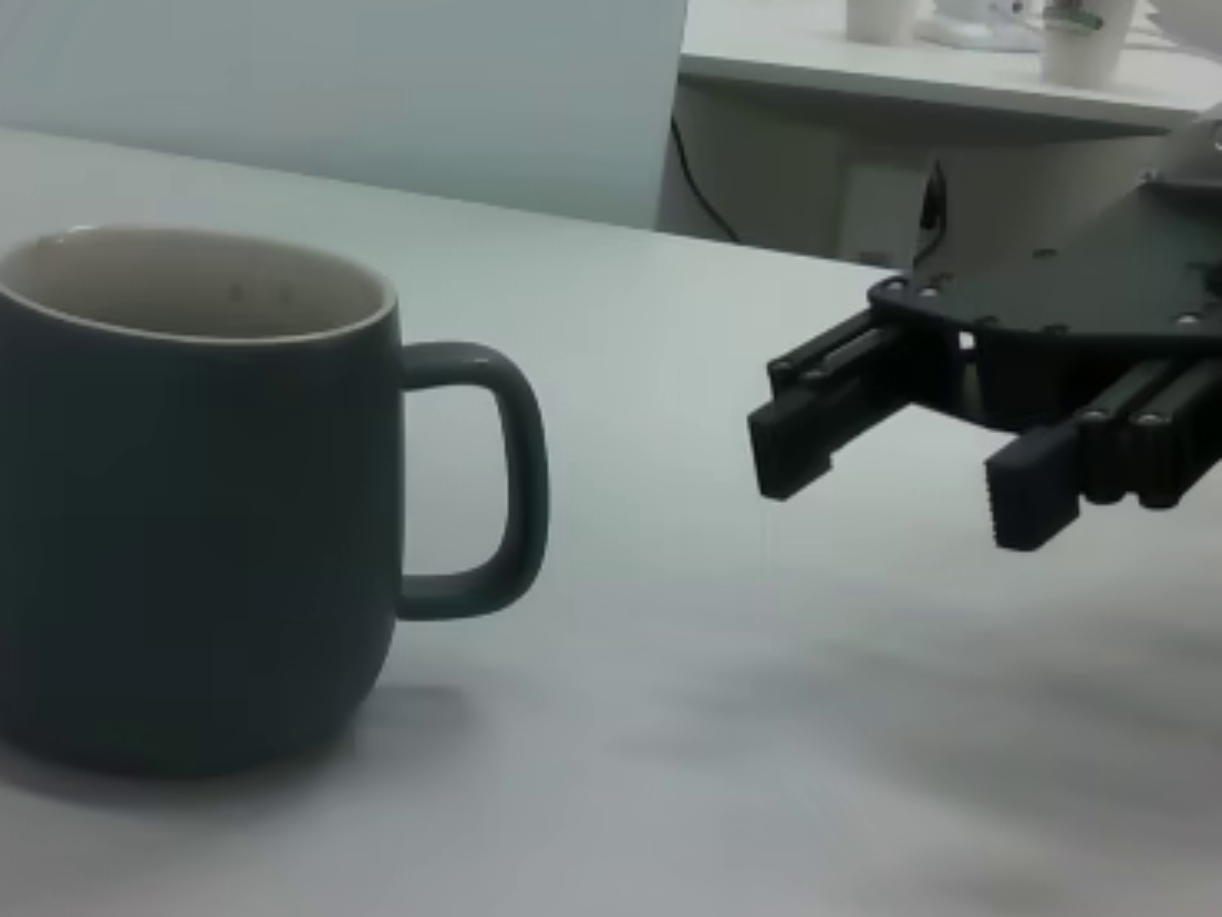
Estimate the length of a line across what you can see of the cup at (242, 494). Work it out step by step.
Actual size ≈ 10.8 cm
Edge pixels: (203, 775), (279, 242)
Apparent size = √((279 - 203)² + (775 - 242)²) = 538 px
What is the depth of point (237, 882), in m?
0.350
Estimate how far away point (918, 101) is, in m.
1.930
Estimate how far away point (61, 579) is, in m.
0.365
